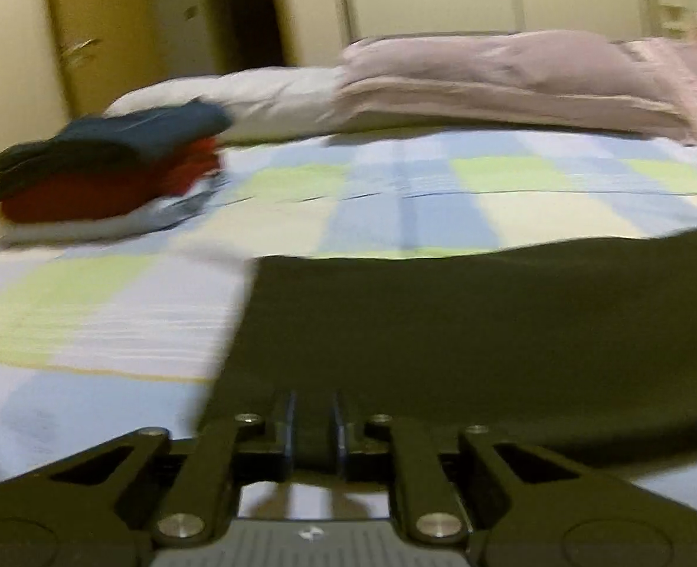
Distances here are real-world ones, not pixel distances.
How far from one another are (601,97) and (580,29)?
168.2 cm

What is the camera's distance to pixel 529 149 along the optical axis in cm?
63.2

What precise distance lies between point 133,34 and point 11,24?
70.5 cm

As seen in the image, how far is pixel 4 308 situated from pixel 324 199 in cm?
34.2

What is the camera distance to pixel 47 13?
52.33 inches

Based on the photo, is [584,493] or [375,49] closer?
[584,493]

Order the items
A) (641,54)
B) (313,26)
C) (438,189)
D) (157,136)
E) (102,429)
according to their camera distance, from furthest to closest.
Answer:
(313,26)
(641,54)
(438,189)
(157,136)
(102,429)

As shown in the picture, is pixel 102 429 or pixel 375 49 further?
pixel 375 49

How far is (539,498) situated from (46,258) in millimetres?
477

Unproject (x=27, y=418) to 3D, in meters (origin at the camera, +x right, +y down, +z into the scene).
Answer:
(-0.163, 0.069, 0.174)

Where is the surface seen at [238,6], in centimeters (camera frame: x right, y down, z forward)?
(-75.9, -203.3, 268.4)

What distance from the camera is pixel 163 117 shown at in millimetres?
475

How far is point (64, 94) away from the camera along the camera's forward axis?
60.78 inches

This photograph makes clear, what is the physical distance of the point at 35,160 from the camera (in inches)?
15.84

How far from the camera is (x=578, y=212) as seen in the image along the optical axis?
385 mm

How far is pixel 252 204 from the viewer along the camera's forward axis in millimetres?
488

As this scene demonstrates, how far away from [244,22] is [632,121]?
2.909m

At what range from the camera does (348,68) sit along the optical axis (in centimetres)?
76.5

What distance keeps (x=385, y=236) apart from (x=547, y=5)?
2.245 metres

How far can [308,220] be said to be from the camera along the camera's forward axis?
41.5 cm

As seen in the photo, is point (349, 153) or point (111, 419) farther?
point (349, 153)

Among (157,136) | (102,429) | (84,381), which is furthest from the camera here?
(157,136)

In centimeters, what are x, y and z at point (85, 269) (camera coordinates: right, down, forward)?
(-23.5, -1.4, 34.5)
